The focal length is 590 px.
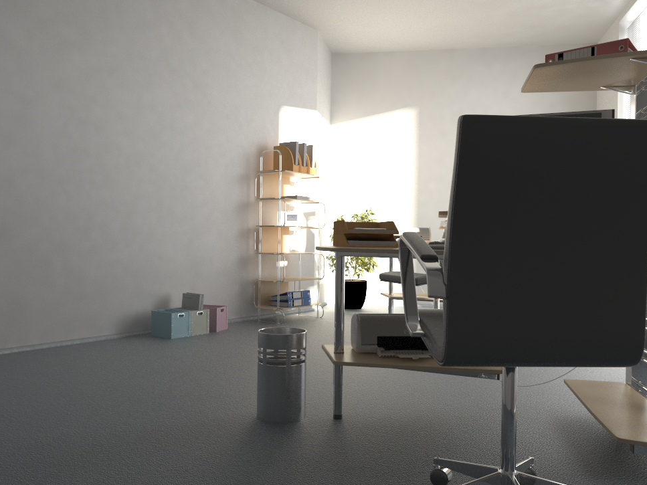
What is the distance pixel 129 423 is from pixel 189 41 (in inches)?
139

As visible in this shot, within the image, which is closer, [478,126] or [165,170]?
[478,126]

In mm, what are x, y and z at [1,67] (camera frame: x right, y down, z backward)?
(-2049, -1116, -3797)

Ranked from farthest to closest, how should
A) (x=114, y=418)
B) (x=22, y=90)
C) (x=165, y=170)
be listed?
(x=165, y=170), (x=22, y=90), (x=114, y=418)

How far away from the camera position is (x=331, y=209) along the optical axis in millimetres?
7117

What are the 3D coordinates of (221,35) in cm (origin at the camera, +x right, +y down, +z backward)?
(-90, -183, -526)

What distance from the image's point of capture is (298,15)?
5.90 metres

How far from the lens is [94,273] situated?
4326 millimetres

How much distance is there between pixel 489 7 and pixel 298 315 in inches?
138

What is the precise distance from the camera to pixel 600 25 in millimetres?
6026

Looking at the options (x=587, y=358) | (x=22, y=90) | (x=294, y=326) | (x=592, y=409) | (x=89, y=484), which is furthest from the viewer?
(x=294, y=326)

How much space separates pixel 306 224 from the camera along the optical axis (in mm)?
6221

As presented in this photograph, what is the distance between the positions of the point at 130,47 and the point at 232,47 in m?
1.09

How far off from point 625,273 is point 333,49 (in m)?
6.05

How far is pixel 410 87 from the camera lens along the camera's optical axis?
693cm

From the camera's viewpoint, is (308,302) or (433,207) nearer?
(308,302)

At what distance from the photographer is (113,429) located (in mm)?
2352

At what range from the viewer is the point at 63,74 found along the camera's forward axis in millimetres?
4123

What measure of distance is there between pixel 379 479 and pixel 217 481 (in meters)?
0.51

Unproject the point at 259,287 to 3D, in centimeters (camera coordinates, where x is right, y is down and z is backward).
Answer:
(-61, 43, -568)

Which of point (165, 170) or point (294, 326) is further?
point (294, 326)

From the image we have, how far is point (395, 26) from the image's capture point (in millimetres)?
6158

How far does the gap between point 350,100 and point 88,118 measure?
11.6ft
